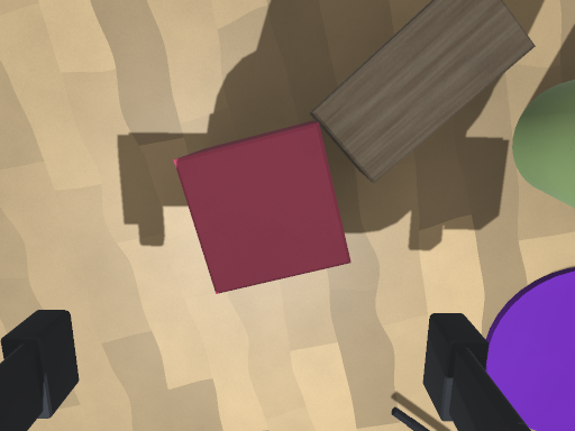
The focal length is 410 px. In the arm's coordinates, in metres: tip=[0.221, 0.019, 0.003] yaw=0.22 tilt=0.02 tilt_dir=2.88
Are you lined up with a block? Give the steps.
Block: pixel (264, 207)
Where the gripper would land: (267, 258)
Error right in the picture ~ 0.003 m
Error up in the picture ~ 0.035 m
Picture right, in the arm's axes = (cos(yaw), sin(yaw)) = (cos(0.22), sin(0.22)) = (0.976, 0.218)
Picture up, in the arm's axes = (-sin(yaw), cos(yaw)) = (-0.218, 0.976)
Move = error right * picture right + error up * picture up = 0.003 * (0.976, 0.218) + 0.035 * (-0.218, 0.976) = (-0.005, 0.035) m
Goal = tip + move = (0.221, 0.019) + (-0.005, 0.035) = (0.216, 0.054) m
Length of the move = sqrt((-0.005)**2 + 0.035**2) = 0.035 m
Lined up (within 0.02 m)? 0.035 >= 0.02, so no
